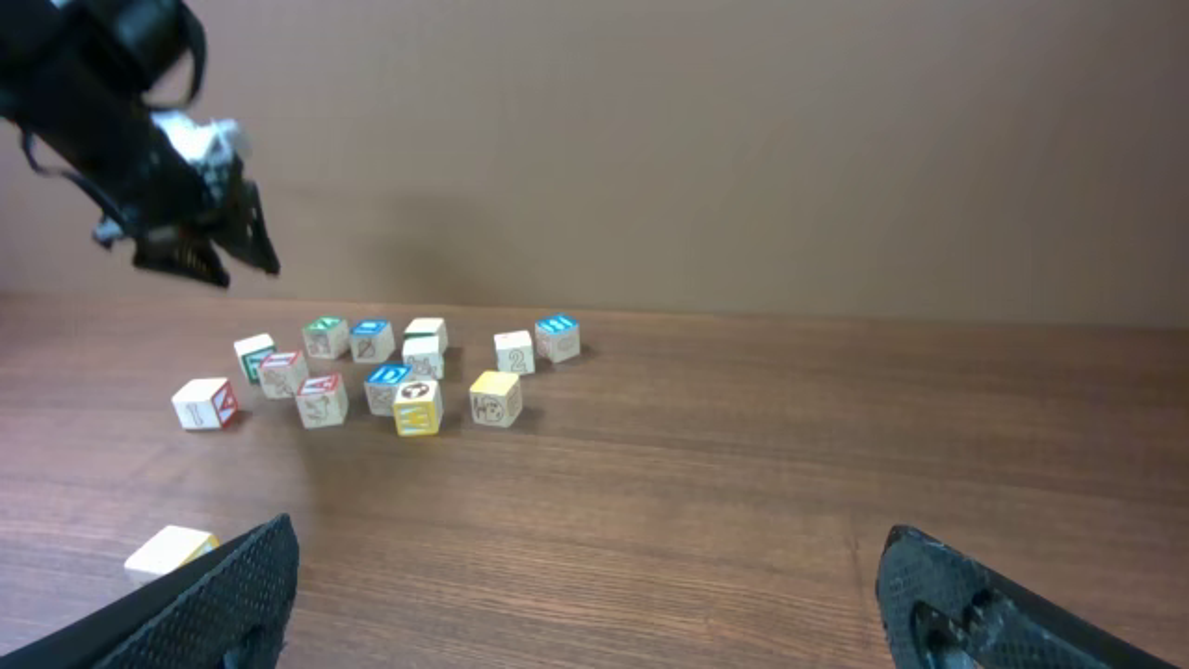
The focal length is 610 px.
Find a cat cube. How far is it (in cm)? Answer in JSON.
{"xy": [496, 402], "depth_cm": 44.8}
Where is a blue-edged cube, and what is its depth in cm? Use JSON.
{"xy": [381, 381], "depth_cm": 46.9}
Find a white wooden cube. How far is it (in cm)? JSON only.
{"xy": [205, 402], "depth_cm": 46.1}
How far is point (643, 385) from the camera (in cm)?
49.9
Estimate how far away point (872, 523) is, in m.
0.347
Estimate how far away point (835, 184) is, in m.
0.551
